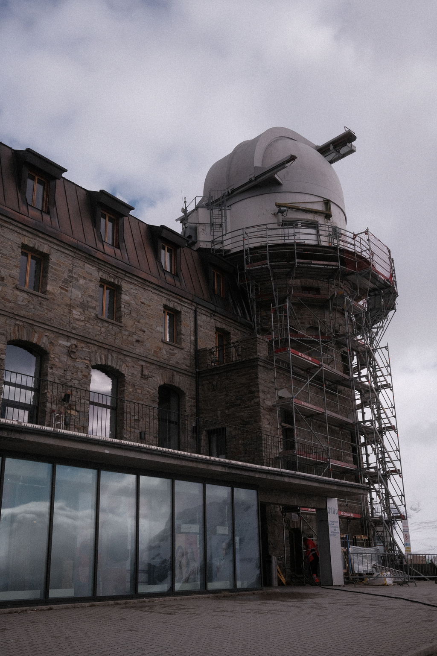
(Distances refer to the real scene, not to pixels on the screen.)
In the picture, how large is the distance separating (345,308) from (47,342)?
515 inches

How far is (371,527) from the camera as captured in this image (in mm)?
24328

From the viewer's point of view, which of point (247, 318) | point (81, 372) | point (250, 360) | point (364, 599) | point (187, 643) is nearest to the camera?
point (187, 643)

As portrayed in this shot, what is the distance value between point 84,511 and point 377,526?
1553cm

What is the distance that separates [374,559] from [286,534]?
10.4 ft

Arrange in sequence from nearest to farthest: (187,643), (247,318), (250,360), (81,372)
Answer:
(187,643), (81,372), (250,360), (247,318)

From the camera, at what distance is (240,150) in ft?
97.9

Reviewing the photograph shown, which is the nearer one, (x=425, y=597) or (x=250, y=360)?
(x=425, y=597)

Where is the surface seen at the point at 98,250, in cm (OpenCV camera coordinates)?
(-373, -241, 1953)

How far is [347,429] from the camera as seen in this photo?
2550 centimetres

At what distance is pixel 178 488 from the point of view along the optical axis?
14.3m

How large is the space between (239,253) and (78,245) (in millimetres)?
8678

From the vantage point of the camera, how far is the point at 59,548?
1170cm

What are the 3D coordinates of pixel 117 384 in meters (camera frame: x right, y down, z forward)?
(-3.08, 1.73, 19.22)

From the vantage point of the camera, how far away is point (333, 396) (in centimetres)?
2519

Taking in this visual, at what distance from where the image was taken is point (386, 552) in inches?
859

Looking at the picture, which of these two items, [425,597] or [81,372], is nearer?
[425,597]

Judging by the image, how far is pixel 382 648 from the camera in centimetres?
746

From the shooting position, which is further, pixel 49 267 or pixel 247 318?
pixel 247 318

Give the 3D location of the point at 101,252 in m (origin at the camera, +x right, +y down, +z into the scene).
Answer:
(-3.66, -2.37, 19.59)

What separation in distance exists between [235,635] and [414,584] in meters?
13.0

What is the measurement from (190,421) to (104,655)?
14.2 m

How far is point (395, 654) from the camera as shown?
23.0 feet
